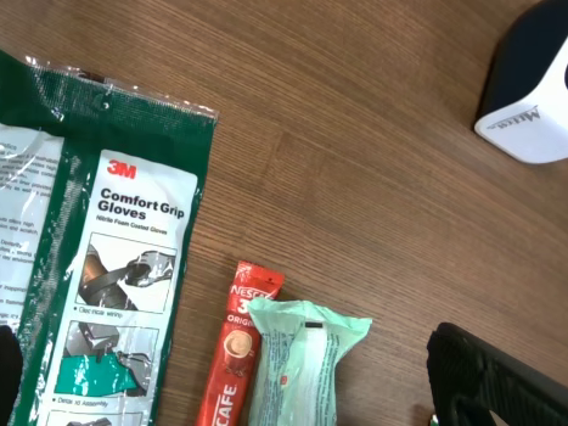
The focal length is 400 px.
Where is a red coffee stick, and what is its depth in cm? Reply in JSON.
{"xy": [257, 280], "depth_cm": 25.2}
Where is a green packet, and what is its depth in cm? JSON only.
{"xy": [71, 183], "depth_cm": 21.2}
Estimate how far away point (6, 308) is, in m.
0.199
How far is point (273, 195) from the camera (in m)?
0.270
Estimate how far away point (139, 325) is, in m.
0.222
